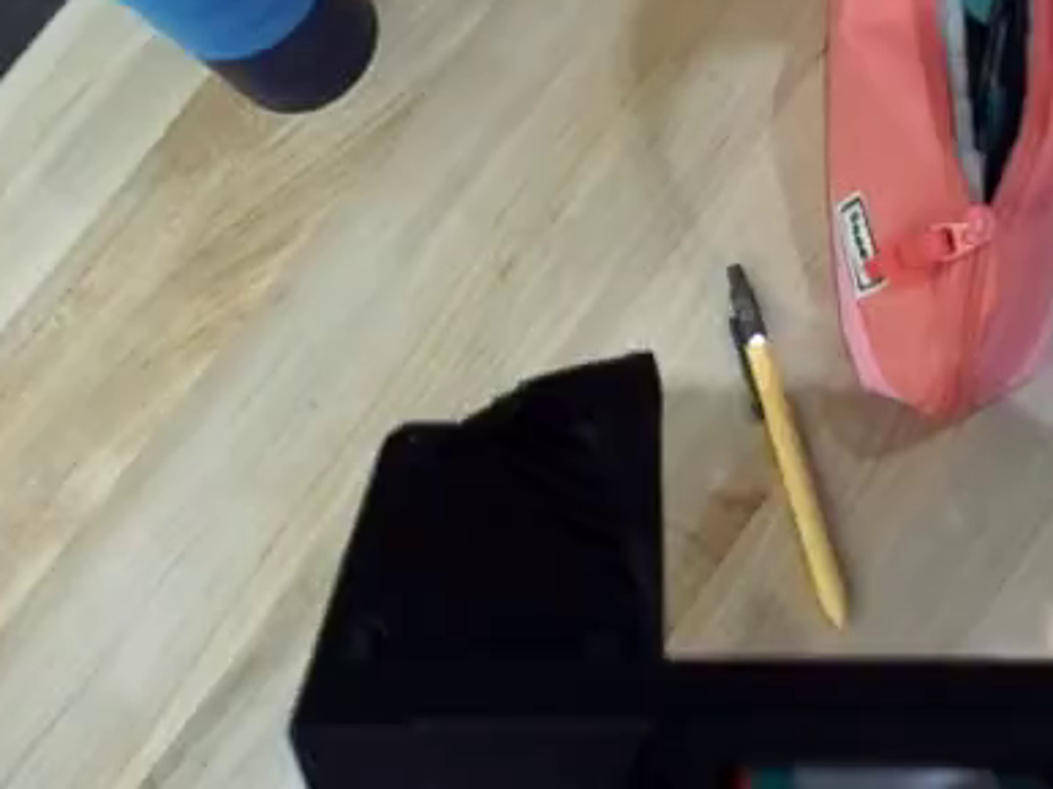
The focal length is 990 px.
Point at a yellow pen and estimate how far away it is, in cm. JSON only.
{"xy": [795, 485], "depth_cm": 38.6}
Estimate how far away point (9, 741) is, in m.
0.412
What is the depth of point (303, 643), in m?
0.406
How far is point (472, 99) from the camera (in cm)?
44.3
